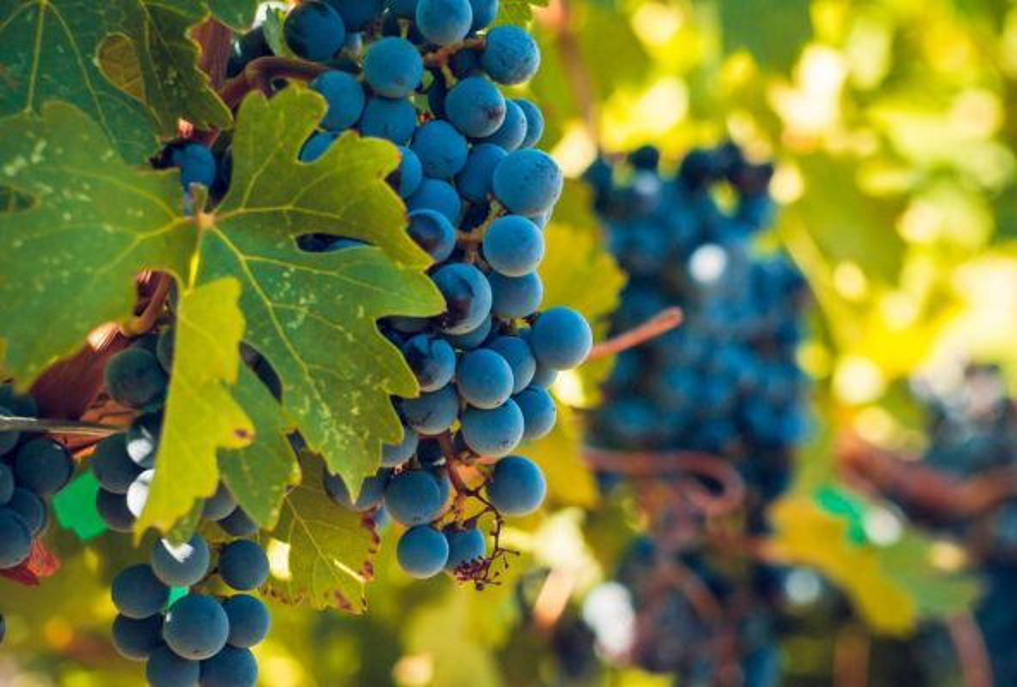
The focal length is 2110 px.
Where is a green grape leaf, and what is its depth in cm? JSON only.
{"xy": [322, 279], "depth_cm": 38.5}
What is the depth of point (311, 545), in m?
0.42
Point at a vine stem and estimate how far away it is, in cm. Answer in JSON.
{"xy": [639, 334], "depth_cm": 51.5}
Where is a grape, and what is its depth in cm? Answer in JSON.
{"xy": [462, 297], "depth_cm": 39.1}
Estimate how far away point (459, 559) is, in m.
0.42
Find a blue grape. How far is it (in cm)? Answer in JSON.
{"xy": [528, 182], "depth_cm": 39.8}
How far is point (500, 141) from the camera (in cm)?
41.5
